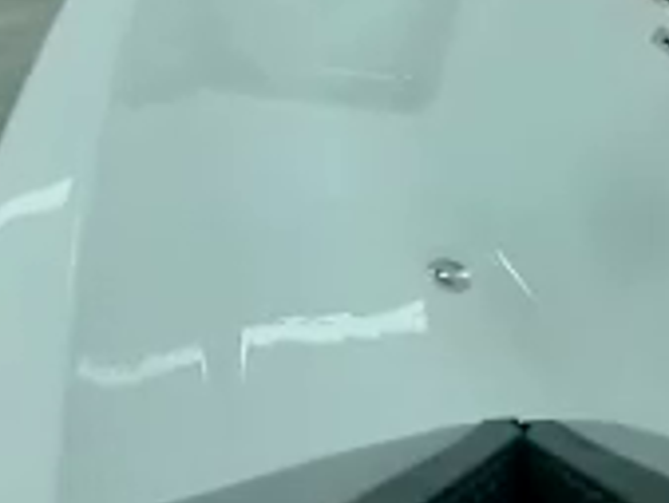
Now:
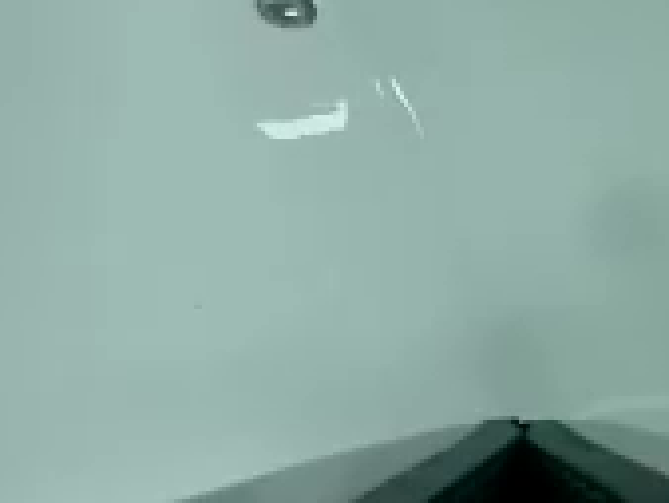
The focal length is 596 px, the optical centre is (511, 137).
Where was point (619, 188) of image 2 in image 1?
out of view
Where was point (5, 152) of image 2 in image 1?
[288, 407]
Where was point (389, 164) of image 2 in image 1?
[542, 393]
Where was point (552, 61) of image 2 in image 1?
[656, 316]
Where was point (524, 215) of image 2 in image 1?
[644, 423]
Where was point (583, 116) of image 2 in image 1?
out of view
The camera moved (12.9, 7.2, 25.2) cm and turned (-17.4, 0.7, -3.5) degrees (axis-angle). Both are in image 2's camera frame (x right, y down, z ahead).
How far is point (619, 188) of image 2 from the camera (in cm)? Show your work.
Same point in image 1: out of view, so can't triangulate
Estimated depth ~ 44.2 cm
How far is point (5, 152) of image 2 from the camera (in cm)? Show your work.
Same point in image 1: (288, 407)
Lens distortion: too large to triangulate
Estimated depth ~ 37.0 cm
